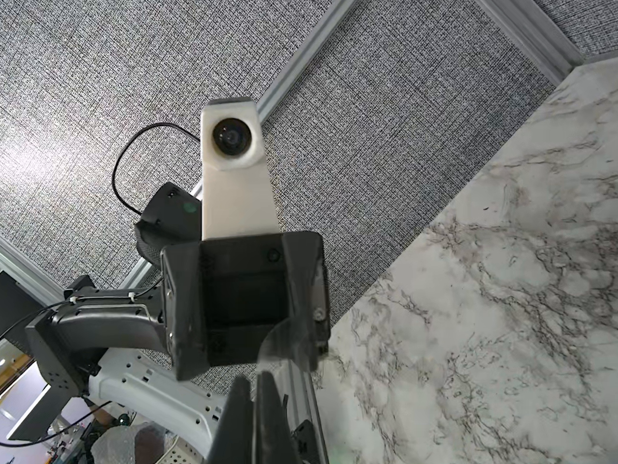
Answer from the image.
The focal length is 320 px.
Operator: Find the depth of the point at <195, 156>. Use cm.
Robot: 68.8 cm from the camera.
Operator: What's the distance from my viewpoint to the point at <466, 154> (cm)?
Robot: It's 75.6 cm away.
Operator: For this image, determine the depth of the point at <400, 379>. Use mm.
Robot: It's 524 mm away.
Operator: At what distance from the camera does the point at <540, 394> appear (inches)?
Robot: The camera is 14.9 in from the point at <540, 394>.
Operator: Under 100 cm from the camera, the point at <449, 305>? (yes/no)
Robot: Yes.
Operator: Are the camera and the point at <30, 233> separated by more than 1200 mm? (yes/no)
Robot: No.
